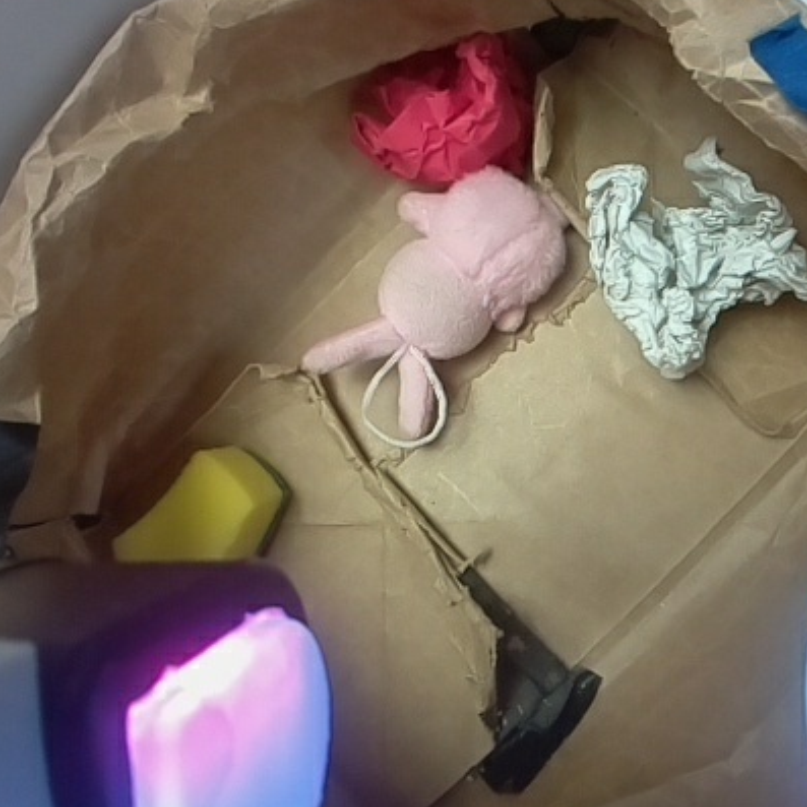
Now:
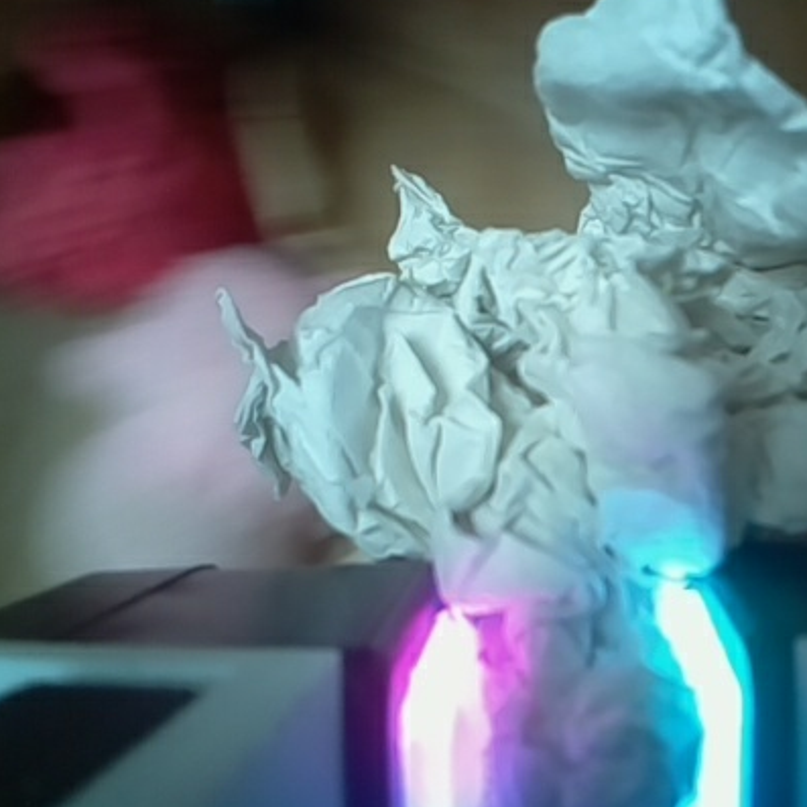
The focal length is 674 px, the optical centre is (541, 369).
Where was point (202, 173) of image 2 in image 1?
[496, 131]
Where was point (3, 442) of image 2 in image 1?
[305, 241]
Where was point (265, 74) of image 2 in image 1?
[529, 79]
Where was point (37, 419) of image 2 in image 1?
[327, 233]
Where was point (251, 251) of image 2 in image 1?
[501, 175]
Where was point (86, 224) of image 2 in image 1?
[433, 141]
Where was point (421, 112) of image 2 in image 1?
[600, 116]
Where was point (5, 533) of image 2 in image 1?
[292, 294]
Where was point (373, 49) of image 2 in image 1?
[581, 70]
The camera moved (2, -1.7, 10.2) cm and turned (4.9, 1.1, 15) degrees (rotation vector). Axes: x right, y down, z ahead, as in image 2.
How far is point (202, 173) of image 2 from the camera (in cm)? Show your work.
In image 1: (496, 131)
Lens distortion: too large to triangulate
Depth by eye ≈ 10.2 cm
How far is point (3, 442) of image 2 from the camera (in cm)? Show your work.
In image 1: (305, 241)
Lens distortion: too large to triangulate
Depth by eye ≈ 13.5 cm
